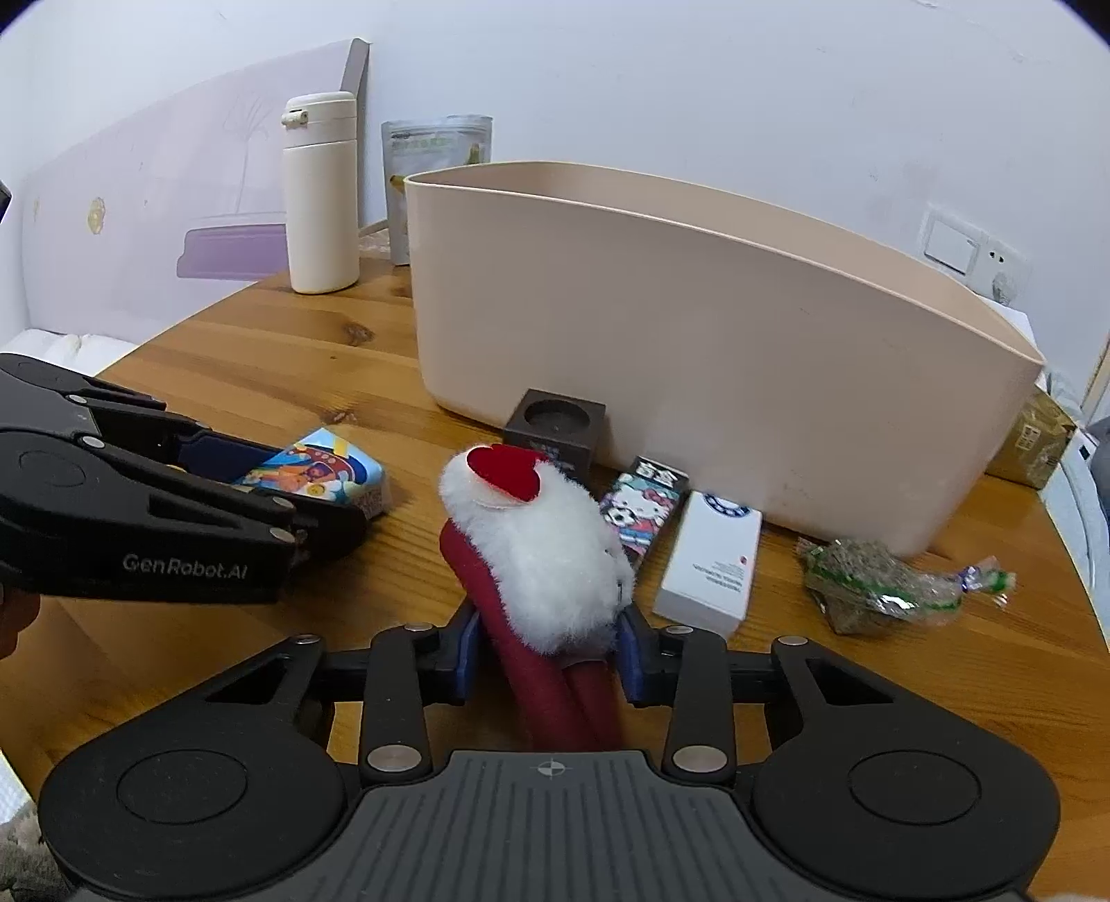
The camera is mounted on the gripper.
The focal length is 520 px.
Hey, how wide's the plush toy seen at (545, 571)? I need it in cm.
roughly 3.7 centimeters
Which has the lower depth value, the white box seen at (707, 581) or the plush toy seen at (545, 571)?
the plush toy
